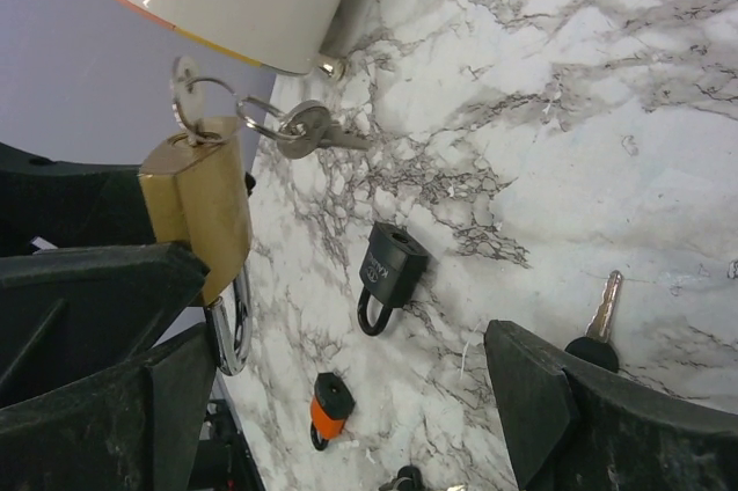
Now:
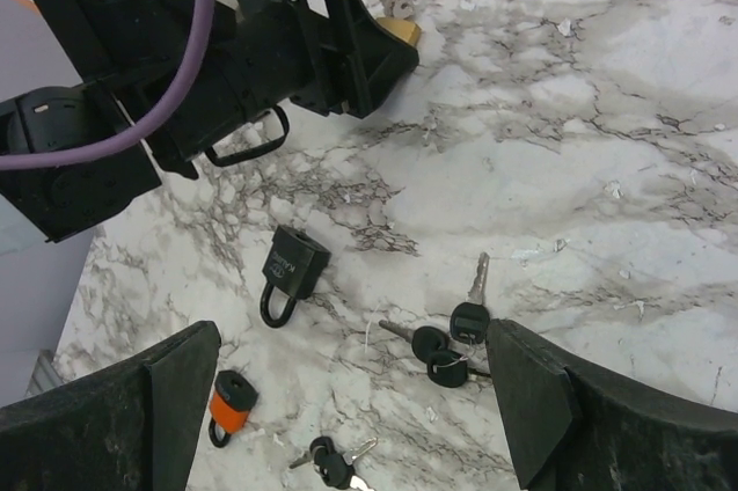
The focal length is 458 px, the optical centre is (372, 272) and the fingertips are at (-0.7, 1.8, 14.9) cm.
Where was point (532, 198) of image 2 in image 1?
[696, 195]
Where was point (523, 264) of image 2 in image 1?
[674, 293]
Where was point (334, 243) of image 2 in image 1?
[434, 245]
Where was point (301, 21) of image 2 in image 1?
out of view
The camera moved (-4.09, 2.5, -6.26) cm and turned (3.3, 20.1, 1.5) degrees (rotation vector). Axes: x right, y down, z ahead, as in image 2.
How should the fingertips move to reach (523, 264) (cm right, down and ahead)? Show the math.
In image 1: (674, 293)
Lens distortion: small
Without the rotation = (674, 293) rotated by (-3.3, -20.1, -1.5) degrees = (482, 310)
Disparity in y = 310 - 264 = 46 px
Pixels from centre = 310 - 272 = 38 px
Depth = (focal length * move down - pixels from centre * move ahead) / disparity = (458 * 2.5 - 38 * (-6.26)) / 46 = (1145 - (-237.88)) / 46 = 1382.88 / 46 = 30.1 cm
Right of the camera = (x - centre x) * depth / focal length = (523 - 372) * 30.1 / 458 = 9.9 cm
Down from the camera = (y - centre y) * depth / focal length = (264 - 272) * 30.1 / 458 = -0.5 cm
From the fingertips = (right, down, depth) - fingertips = (9.9, -0.5, 30.1) - (-0.7, 1.8, 14.9) = (10.6, -2.3, 15.2) cm
Between the fingers? no
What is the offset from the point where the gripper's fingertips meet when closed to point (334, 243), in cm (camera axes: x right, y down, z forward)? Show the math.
In image 1: (434, 245)
Lens distortion: small
Without the rotation = (434, 245) rotated by (-3.3, -20.1, -1.5) degrees = (271, 272)
Disparity in x = 271 - 334 = -63 px
Pixels from centre = 271 - 372 = -101 px
Depth = (focal length * move right - pixels from centre * move ahead) / disparity = (458 * (-4.09) - (-101) * (-6.26)) / (-63) = (-1873.22 - 632.26) / (-63) = -2505.48 / (-63) = 39.8 cm
Right of the camera = (x - centre x) * depth / focal length = (334 - 372) * 39.8 / 458 = -3.3 cm
Down from the camera = (y - centre y) * depth / focal length = (243 - 272) * 39.8 / 458 = -2.5 cm
From the fingertips = (right, down, depth) - fingertips = (-3.3, -2.5, 39.8) - (-0.7, 1.8, 14.9) = (-2.6, -4.3, 24.9) cm
Between the fingers? no
